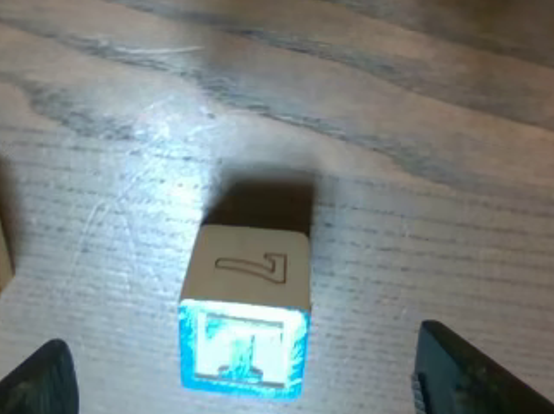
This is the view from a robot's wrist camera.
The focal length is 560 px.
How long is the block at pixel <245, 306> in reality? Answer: Best guess, 1.6 inches.
